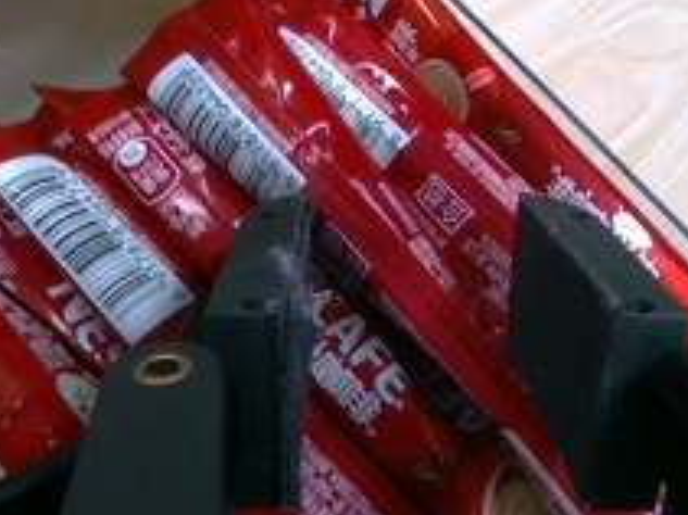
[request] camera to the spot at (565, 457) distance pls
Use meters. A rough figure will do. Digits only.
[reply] 0.08
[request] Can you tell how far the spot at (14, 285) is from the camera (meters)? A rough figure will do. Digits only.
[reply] 0.10
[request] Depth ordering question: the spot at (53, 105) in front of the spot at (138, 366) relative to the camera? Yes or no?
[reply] No
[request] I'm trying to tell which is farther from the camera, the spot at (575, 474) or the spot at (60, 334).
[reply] spot at (60, 334)
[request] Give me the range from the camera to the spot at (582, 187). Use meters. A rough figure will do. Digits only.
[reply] 0.12
